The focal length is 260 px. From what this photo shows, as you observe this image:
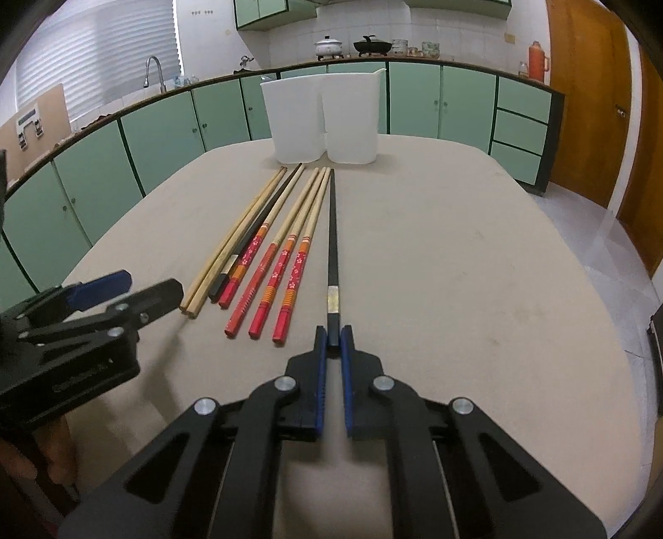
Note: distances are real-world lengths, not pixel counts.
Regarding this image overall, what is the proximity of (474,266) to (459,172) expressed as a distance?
0.187 metres

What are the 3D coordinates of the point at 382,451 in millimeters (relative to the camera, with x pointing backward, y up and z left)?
(-86, -76, -21)

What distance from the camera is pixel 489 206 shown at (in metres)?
0.220

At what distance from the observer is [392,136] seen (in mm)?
414

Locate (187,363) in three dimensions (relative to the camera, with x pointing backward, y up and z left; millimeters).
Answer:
(-122, -53, 82)

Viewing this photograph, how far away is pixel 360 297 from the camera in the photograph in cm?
15.0

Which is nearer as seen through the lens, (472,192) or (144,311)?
(144,311)

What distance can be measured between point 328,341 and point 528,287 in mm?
142

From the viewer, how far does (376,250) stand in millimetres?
180

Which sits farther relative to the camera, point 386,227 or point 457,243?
point 386,227

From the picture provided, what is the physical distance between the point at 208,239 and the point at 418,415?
214 mm

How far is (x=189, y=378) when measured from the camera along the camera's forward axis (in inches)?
4.53

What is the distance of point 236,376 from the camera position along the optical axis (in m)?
0.117

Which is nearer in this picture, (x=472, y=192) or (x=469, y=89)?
(x=472, y=192)

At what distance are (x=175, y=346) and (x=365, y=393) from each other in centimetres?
12.0

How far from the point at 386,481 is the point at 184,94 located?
1.751 m

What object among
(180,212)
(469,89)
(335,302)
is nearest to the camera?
(335,302)

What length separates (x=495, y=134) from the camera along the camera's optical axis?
122.4cm

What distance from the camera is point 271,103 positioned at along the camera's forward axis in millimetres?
273

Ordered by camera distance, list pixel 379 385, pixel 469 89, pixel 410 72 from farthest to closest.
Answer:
1. pixel 410 72
2. pixel 469 89
3. pixel 379 385

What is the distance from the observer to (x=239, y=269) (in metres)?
0.171

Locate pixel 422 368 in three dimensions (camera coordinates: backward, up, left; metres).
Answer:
(-0.113, -0.048, -0.044)

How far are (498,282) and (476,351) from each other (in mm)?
61
